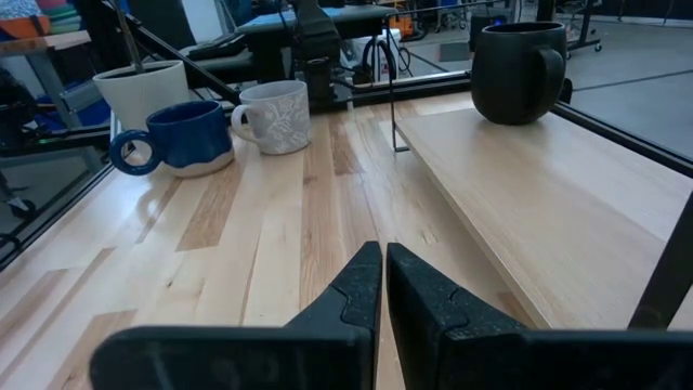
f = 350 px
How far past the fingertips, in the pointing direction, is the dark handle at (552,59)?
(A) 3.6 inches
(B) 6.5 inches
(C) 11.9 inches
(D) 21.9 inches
C
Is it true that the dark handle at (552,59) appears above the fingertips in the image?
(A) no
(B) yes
B
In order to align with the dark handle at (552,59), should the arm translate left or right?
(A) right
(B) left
A
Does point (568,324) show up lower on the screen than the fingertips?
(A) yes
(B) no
A
